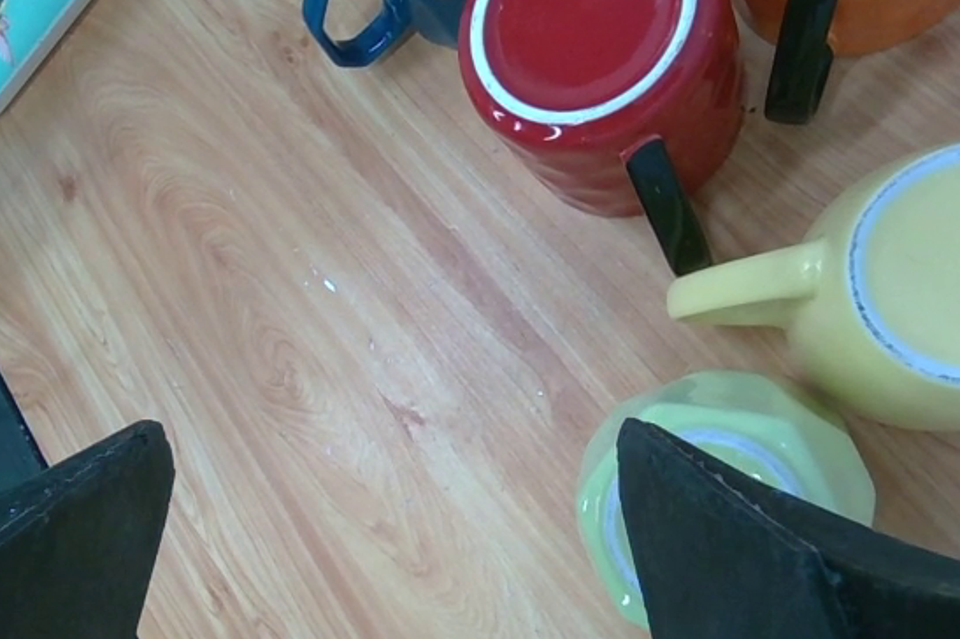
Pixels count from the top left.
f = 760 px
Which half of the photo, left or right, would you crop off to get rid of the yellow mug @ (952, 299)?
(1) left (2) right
2
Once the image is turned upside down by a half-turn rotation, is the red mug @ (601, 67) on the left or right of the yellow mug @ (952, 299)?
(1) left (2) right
2
